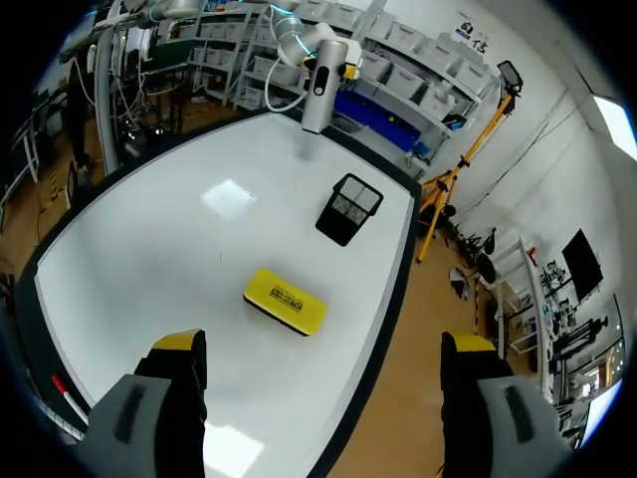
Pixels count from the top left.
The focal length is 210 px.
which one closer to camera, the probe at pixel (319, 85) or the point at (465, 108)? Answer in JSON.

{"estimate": "probe at pixel (319, 85)"}

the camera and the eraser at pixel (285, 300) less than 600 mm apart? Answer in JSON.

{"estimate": true}

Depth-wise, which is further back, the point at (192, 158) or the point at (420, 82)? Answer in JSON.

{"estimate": "point at (420, 82)"}

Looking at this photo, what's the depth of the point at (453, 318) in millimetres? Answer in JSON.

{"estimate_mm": 1510}

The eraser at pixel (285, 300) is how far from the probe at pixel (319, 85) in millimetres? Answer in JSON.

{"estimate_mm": 346}

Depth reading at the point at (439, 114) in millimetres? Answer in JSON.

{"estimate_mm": 1311}

